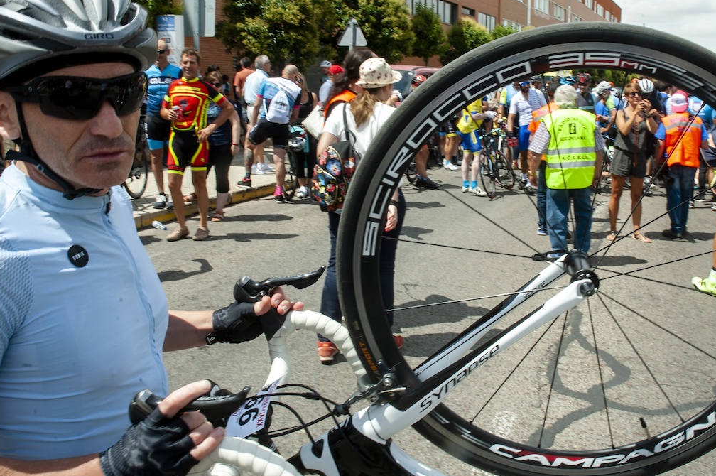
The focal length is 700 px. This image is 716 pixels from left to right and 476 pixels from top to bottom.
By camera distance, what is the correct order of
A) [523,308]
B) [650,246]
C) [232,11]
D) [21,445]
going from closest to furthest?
[21,445] → [523,308] → [650,246] → [232,11]

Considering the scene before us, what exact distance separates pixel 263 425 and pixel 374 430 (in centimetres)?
26

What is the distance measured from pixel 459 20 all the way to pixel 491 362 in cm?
4297

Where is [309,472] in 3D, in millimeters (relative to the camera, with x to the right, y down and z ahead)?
(-121, 583, 1732)

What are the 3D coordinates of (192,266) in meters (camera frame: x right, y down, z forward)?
(-1.63, 0.28, 6.86)

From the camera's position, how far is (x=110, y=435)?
135cm

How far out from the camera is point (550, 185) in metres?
6.55

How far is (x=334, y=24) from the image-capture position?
26.7m

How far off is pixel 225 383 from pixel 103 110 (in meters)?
2.96

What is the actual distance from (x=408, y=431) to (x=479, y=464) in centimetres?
181

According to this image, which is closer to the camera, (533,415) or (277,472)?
(277,472)

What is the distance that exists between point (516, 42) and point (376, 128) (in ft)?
10.1

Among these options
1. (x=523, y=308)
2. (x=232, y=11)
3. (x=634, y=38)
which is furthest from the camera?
(x=232, y=11)

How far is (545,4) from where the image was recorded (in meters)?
66.0

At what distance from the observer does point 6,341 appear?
1.18 meters

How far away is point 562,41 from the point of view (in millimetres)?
1497

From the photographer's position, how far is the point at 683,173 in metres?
8.52

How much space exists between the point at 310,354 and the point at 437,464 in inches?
63.3

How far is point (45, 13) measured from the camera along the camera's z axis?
1.30 m

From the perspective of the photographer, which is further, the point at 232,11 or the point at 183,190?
the point at 232,11

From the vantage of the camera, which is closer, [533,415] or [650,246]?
[533,415]

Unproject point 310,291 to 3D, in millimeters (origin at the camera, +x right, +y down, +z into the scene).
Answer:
(-417, 467, 6071)

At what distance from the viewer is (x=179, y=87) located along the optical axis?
7.75 metres
